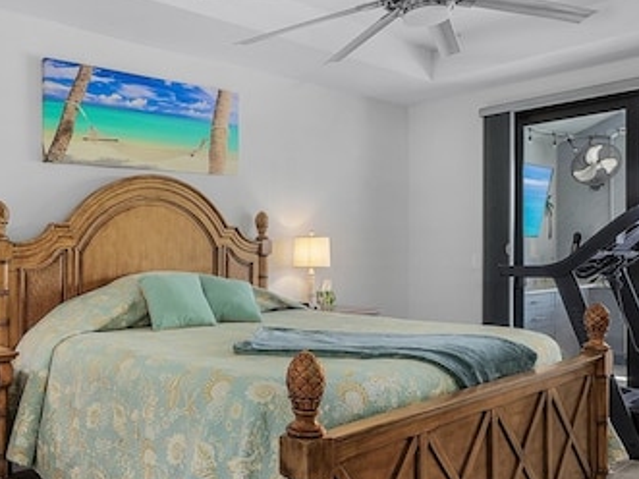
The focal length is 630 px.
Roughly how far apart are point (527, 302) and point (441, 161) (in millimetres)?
1484

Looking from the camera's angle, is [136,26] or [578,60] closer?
[136,26]

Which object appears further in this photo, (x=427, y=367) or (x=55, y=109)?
(x=55, y=109)

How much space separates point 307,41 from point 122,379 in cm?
287

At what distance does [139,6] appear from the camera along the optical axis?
353 centimetres

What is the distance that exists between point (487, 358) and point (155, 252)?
7.48ft

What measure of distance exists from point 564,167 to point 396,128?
1.48 metres

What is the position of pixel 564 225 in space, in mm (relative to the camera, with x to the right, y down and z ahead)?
(2020, -111, 5832)

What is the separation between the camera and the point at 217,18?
383 centimetres

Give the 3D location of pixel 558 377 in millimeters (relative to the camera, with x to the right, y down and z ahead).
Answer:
(999, 598, 2919)

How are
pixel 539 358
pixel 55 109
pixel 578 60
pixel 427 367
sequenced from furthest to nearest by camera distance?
pixel 578 60 → pixel 55 109 → pixel 539 358 → pixel 427 367

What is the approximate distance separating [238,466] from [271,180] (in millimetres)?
3413

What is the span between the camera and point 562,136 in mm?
5818

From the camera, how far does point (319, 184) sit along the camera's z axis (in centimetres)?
547

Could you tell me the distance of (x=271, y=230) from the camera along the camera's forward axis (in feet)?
16.5

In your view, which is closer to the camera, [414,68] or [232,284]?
[232,284]

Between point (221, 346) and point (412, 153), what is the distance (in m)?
4.15

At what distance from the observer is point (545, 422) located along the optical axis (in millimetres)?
2841

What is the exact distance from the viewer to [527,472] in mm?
2691

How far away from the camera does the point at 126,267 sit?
3.90 m

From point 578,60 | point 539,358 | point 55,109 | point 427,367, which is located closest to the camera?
point 427,367

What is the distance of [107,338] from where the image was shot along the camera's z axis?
290 centimetres

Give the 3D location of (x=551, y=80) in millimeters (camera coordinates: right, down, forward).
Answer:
(1818, -1280, 5596)
